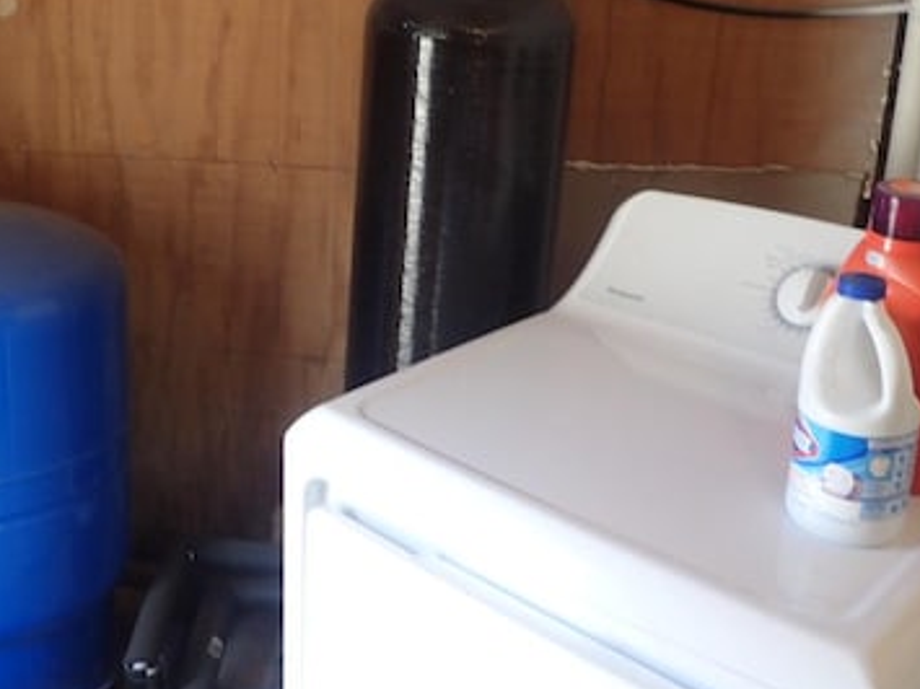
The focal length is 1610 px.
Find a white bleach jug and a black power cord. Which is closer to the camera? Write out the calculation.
White bleach jug: pixel (853, 420), depth: about 134.9 cm
Black power cord: pixel (716, 3), depth: about 221.1 cm
Comparison: 134.9 < 221.1
Answer: white bleach jug
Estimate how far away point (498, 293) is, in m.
1.984
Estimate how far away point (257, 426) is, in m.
2.472
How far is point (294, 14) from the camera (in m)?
2.289
